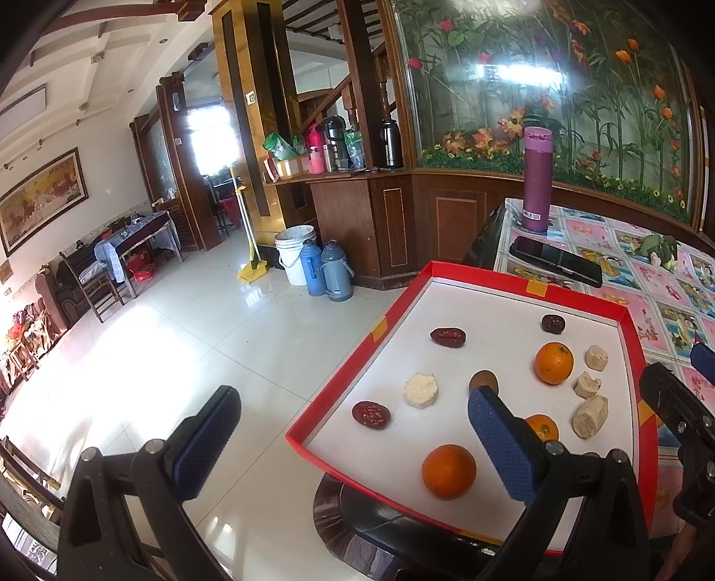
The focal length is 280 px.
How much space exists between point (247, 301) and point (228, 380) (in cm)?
76.0

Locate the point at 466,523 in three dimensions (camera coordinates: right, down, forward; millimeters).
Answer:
(67, 128, 116)

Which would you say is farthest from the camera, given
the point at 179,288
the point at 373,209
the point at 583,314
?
the point at 179,288

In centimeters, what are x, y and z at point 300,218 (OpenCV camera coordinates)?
(-42.0, -70.7, 205.3)

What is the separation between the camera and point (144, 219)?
105.59 inches

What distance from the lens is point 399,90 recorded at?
3.665 feet

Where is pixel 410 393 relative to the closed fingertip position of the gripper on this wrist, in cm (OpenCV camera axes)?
(4.2, 2.8, 6.2)

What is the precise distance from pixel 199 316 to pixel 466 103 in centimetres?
223.5

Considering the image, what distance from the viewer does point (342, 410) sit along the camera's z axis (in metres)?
0.204

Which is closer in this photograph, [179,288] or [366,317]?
[366,317]

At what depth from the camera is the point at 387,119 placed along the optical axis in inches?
52.39

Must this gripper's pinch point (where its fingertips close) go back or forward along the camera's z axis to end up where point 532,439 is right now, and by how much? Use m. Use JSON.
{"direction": "back", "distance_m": 0.065}

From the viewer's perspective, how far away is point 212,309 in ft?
6.277

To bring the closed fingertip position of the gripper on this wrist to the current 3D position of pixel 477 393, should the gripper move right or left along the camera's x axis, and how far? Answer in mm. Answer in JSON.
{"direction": "right", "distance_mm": 50}

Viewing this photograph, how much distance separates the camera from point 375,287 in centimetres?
176.6

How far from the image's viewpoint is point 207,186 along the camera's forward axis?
3015 mm

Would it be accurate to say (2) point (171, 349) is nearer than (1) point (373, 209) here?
No

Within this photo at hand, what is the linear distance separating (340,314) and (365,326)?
19.6 centimetres

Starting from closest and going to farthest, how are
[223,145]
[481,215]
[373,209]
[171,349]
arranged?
[481,215] → [373,209] → [171,349] → [223,145]

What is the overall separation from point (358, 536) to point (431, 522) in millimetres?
59

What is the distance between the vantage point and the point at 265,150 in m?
1.640

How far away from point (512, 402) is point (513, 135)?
1389 millimetres

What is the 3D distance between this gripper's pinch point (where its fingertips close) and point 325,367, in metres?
1.206

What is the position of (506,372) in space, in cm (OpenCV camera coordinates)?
(13.0, 5.4, 20.3)

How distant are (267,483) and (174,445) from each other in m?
1.042

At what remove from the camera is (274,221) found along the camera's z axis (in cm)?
201.8

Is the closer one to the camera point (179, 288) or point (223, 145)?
point (179, 288)
